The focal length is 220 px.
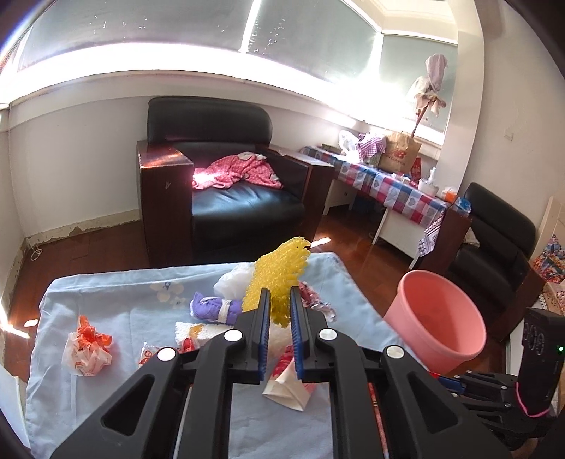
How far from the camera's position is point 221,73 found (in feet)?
3.189

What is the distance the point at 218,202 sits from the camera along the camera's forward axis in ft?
2.713

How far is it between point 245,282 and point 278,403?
0.150 meters

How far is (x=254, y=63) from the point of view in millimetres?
1067

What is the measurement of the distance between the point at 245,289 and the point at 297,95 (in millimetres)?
1595

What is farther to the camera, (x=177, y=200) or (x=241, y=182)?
(x=241, y=182)

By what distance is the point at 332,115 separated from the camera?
1708 millimetres

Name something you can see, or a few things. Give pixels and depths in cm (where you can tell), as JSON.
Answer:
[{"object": "worktop", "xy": [117, 311], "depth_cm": 21.7}, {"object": "yellow foam fruit net", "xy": [279, 279]}]

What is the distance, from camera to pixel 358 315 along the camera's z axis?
11.97 inches

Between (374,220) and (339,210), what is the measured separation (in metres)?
0.368

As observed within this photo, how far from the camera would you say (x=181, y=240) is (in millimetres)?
732

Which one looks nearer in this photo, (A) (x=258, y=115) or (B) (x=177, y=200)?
(B) (x=177, y=200)

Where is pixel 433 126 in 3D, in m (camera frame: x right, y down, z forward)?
(1.379, -1.028, 1.400)

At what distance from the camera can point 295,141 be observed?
5.533ft

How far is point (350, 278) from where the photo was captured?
0.380 meters

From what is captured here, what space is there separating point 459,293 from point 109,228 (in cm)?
164.6

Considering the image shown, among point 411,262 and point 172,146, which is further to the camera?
point 411,262

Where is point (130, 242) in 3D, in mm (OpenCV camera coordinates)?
(-841, 14, 1013)
